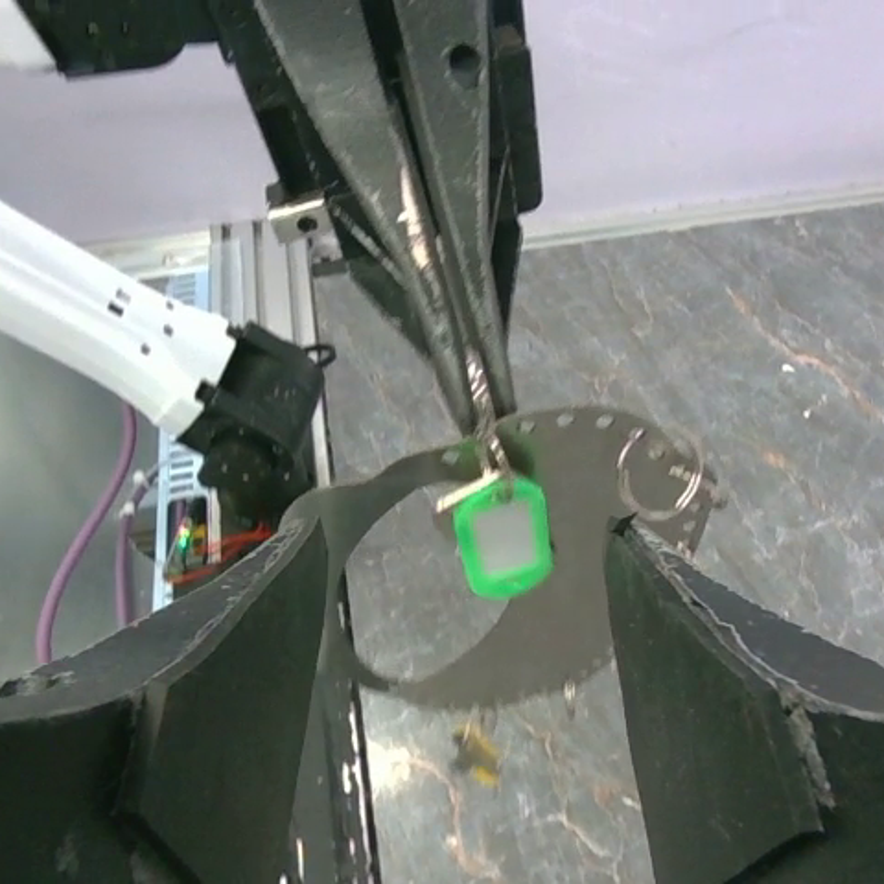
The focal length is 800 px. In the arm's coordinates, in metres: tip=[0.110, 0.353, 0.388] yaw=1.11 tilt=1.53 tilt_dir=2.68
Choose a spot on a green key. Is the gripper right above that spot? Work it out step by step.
Green key: at (501, 516)
Going straight down, the gripper lands at: (469, 867)
Error right in the image ≈ 0.008 m
Error up in the image ≈ 0.018 m
Image right, in the arm's axes = (cos(yaw), sin(yaw)) = (cos(1.11), sin(1.11)) = (0.445, 0.896)
Image up, in the arm's axes = (-sin(yaw), cos(yaw)) = (-0.896, 0.445)
Move = error right × image right + error up × image up = 0.008 × (0.445, 0.896) + 0.018 × (-0.896, 0.445) = (-0.013, 0.015) m
New position = tip + move = (0.110, 0.353) + (-0.013, 0.015) = (0.097, 0.368) m
Length of the move = √((-0.013)² + 0.015²) = 0.01985 m
Lined up (within 0.02 m)? 0.01985 < 0.02, so yes
